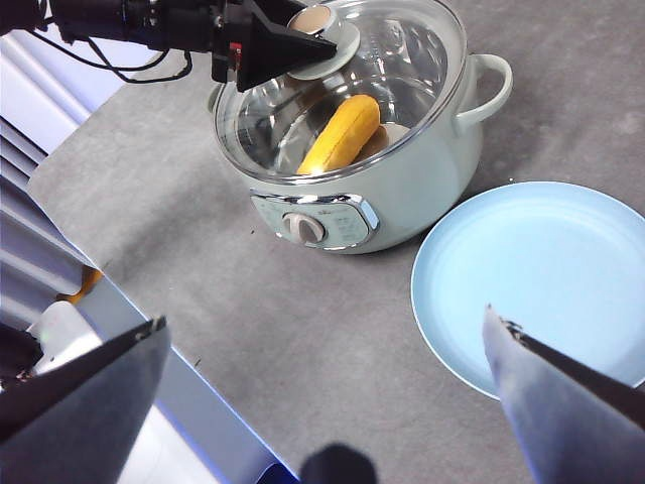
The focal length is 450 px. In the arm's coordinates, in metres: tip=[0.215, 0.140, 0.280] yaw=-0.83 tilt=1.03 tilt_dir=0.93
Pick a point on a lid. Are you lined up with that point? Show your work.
Lid: at (408, 61)
Spot straight below the gripper: (433, 479)
Gap right in the picture ≈ 0.035 m, after correcting for the viewing angle (in raw pixels, the point is left of the landing spot)
Gap up in the picture ≈ 0.365 m
Picture right, in the arm's axes = (cos(yaw), sin(yaw)) = (cos(-0.83), sin(-0.83)) = (0.675, -0.738)
Picture up, in the arm's axes = (-sin(yaw), cos(yaw)) = (0.738, 0.675)
Move = gap right × picture right + gap up × picture up = 0.035 × (0.675, -0.738) + 0.365 × (0.738, 0.675) = (0.293, 0.221) m
New position = tip + move = (0.215, 0.140) + (0.293, 0.221) = (0.508, 0.361) m
Length of the move = √(0.293² + 0.221²) = 0.367 m
Lined up (within 0.02 m)? 0.367 ≥ 0.02, so no
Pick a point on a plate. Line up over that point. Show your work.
Plate: at (549, 252)
Spot straight below the gripper: (433, 479)
Gap right in the picture ≈ 0.125 m
Gap up in the picture ≈ 0.170 m
Picture right, in the arm's axes = (cos(yaw), sin(yaw)) = (cos(-0.83), sin(-0.83)) = (0.675, -0.738)
Picture up, in the arm's axes = (-sin(yaw), cos(yaw)) = (0.738, 0.675)
Move = gap right × picture right + gap up × picture up = 0.125 × (0.675, -0.738) + 0.170 × (0.738, 0.675) = (0.210, 0.023) m
New position = tip + move = (0.215, 0.140) + (0.210, 0.023) = (0.425, 0.163) m
Length of the move = √(0.210² + 0.023²) = 0.211 m
Already lined up (within 0.02 m)? 0.211 ≥ 0.02, so no
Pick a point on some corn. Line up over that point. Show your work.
Corn: at (355, 121)
Spot straight below the gripper: (433, 479)
Gap right in the picture ≈ -0.026 m
Gap up in the picture ≈ 0.306 m
Picture right, in the arm's axes = (cos(yaw), sin(yaw)) = (cos(-0.83), sin(-0.83)) = (0.675, -0.738)
Picture up, in the arm's axes = (-sin(yaw), cos(yaw)) = (0.738, 0.675)
Move = gap right × picture right + gap up × picture up = -0.026 × (0.675, -0.738) + 0.306 × (0.738, 0.675) = (0.208, 0.226) m
New position = tip + move = (0.215, 0.140) + (0.208, 0.226) = (0.423, 0.366) m
Length of the move = √(0.208² + 0.226²) = 0.307 m
Already lined up (within 0.02 m)? 0.307 ≥ 0.02, so no
